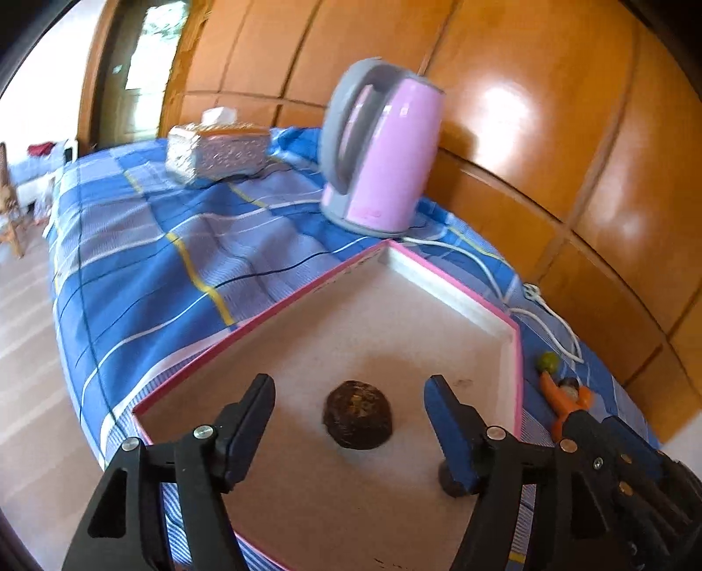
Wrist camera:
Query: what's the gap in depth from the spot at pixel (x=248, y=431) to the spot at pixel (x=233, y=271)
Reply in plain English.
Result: Depth-wise, the spot at pixel (x=233, y=271) exceeds the spot at pixel (x=248, y=431) by 14 cm.
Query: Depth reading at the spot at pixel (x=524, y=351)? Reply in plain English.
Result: The camera sees the spot at pixel (x=524, y=351) at a depth of 29 cm.
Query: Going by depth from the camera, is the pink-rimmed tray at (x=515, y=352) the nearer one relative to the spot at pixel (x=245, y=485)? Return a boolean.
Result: false
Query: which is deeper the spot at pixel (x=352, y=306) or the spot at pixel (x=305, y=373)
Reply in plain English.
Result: Comparing how far the spot at pixel (x=352, y=306) and the spot at pixel (x=305, y=373) are from the camera, the farther is the spot at pixel (x=352, y=306).
